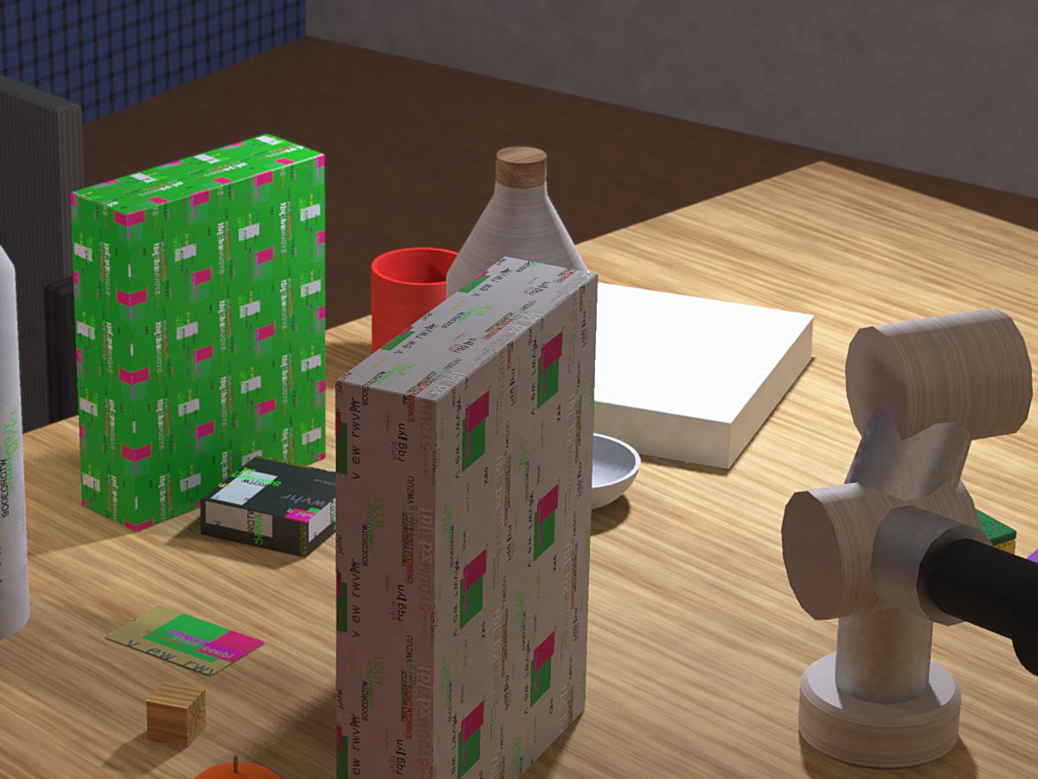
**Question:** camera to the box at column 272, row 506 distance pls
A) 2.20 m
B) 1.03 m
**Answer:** A

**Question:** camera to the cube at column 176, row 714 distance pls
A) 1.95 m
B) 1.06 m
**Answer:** A

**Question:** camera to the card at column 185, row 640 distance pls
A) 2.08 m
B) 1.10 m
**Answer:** A

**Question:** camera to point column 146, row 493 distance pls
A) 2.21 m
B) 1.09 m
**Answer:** A

